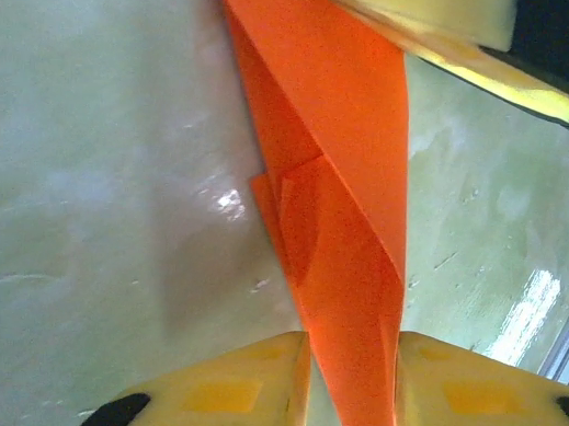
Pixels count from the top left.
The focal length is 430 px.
In the camera picture, the jaws need to travel toward the paper at (336, 148) by going up.
In the gripper's forward direction, the gap from the tips to the paper at (336, 148) measures 1.4 centimeters.
